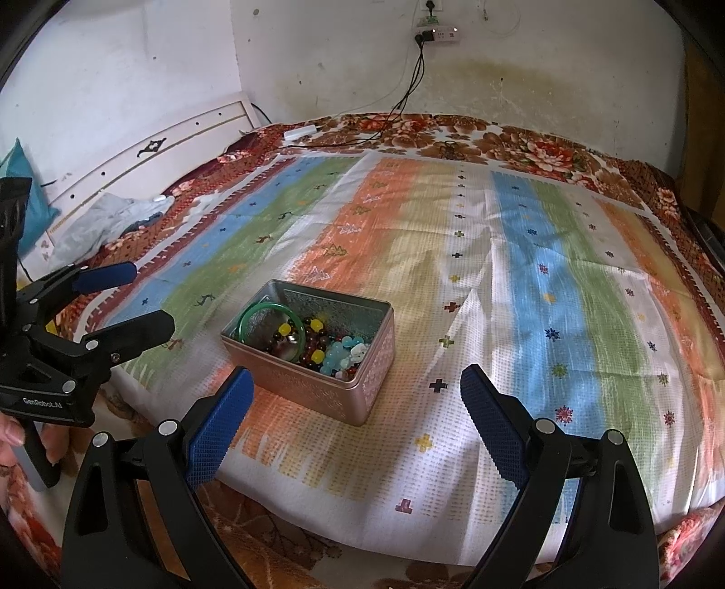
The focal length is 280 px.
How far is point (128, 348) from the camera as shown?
0.305 feet

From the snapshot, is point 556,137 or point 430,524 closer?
point 430,524

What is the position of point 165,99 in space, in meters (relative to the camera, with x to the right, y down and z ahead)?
(-0.813, -0.817, 0.709)

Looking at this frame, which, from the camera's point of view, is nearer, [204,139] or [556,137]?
[556,137]

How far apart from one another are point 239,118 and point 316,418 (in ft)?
4.630

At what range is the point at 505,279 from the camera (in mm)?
350

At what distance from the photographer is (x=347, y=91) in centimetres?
96.1

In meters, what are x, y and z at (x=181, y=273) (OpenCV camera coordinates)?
(-0.322, -0.042, 0.424)

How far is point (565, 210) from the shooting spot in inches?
19.77

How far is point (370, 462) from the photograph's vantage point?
7.66 inches

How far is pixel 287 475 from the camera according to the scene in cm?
19.1

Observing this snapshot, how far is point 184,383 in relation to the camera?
10.31 inches

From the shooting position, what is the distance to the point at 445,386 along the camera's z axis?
0.233m

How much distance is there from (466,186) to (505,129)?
1.651 ft

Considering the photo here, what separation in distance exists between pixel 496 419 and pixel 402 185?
596 mm

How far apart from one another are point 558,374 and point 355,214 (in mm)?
429

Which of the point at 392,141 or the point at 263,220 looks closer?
the point at 263,220

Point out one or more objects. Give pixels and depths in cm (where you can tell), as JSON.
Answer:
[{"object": "headboard", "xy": [150, 150], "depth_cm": 72.5}, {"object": "striped cloth", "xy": [521, 281], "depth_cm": 34.4}, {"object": "lidless rose-gold metal tin", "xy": [317, 392], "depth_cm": 20.8}, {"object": "green bangle", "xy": [268, 313]}]
